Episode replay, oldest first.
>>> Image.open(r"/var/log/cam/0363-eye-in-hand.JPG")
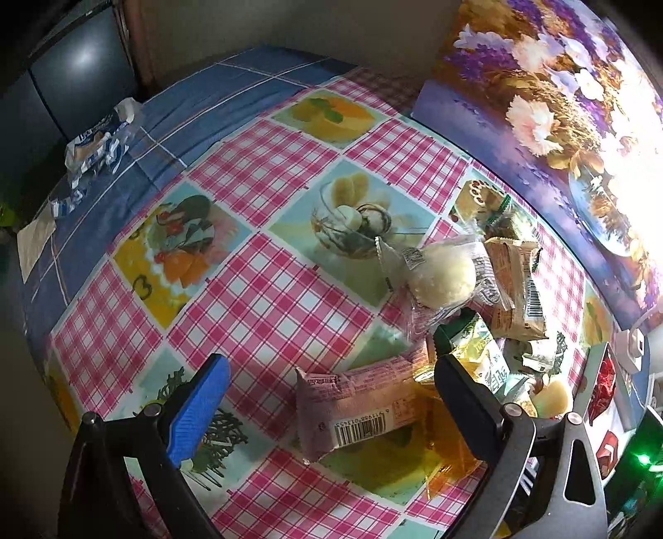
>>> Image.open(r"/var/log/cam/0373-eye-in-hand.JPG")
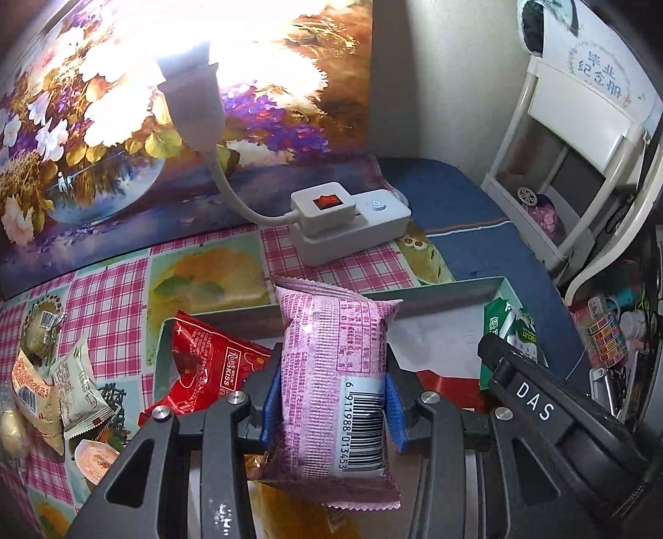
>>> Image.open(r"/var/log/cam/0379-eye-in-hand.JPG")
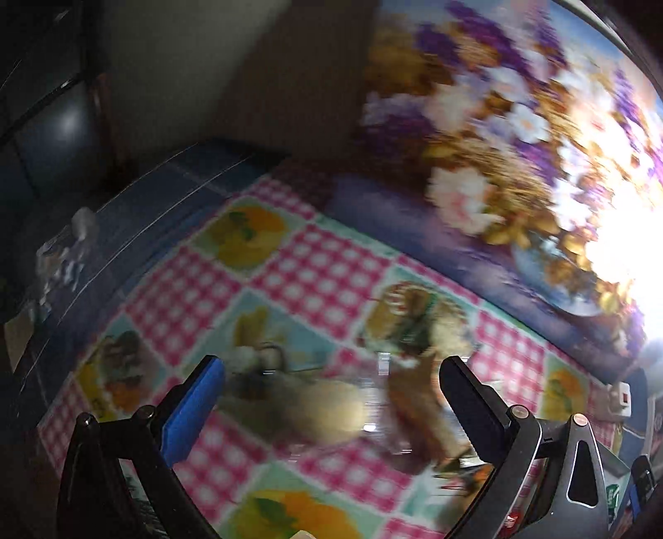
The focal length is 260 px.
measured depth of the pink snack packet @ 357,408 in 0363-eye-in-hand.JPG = 141mm
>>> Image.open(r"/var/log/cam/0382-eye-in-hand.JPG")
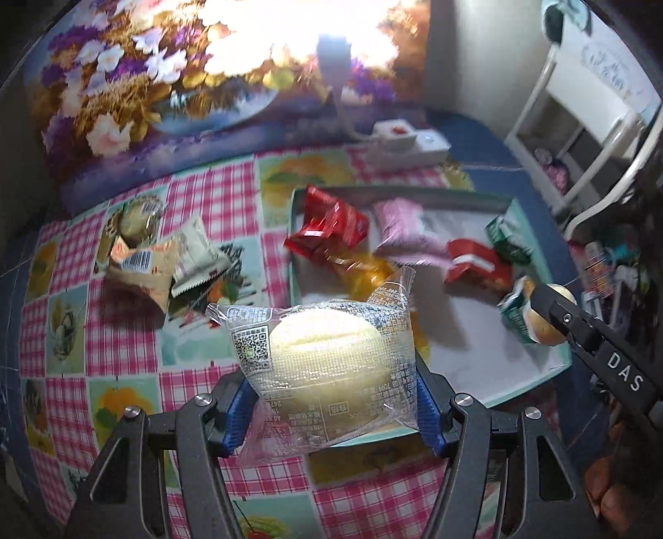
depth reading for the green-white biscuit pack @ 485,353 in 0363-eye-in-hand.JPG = 169mm
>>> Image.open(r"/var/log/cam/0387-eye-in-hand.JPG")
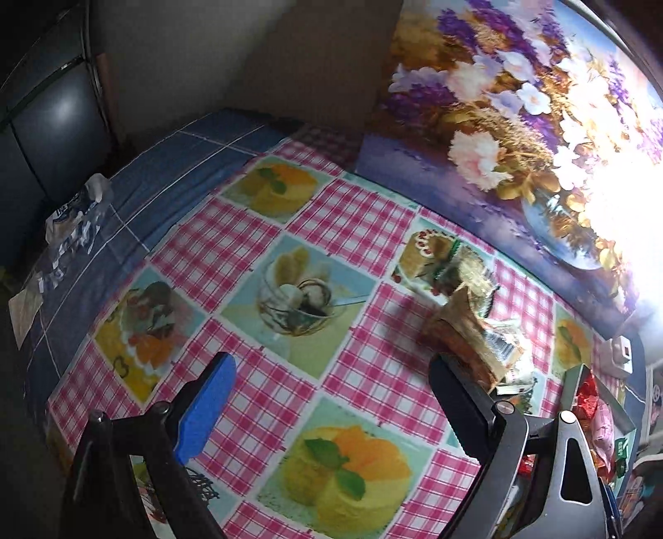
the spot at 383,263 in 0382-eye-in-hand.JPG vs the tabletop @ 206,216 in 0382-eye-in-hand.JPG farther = The tabletop @ 206,216 in 0382-eye-in-hand.JPG
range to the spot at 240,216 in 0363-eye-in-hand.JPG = 220mm
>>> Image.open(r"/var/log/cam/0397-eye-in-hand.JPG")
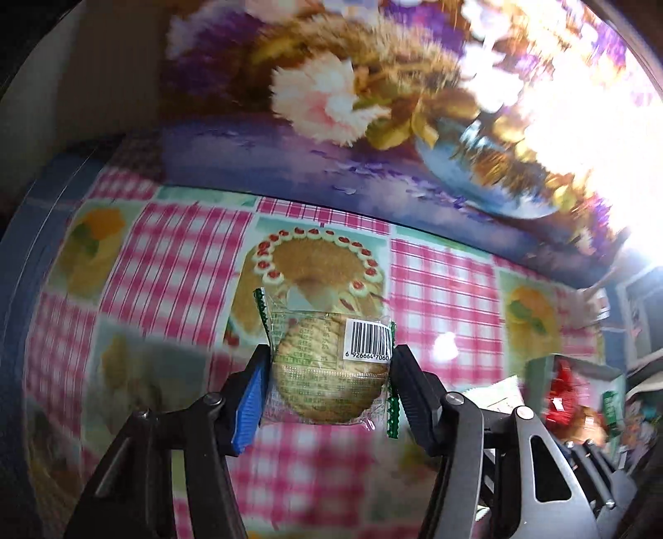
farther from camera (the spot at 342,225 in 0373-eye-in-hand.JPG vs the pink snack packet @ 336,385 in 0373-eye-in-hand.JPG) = The spot at 342,225 in 0373-eye-in-hand.JPG
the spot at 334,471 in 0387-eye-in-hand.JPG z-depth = 170mm
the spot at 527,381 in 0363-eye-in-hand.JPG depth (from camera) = 186mm
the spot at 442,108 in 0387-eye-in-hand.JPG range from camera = 233mm
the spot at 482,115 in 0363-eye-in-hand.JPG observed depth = 233mm
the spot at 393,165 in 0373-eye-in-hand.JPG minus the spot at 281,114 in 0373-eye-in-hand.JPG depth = 164mm
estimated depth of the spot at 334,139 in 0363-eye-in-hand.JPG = 264mm
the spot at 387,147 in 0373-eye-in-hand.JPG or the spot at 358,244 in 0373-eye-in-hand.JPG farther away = The spot at 387,147 in 0373-eye-in-hand.JPG
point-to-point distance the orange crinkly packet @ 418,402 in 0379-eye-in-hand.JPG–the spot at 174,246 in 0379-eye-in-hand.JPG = 346mm
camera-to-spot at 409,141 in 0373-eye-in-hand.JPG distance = 353mm
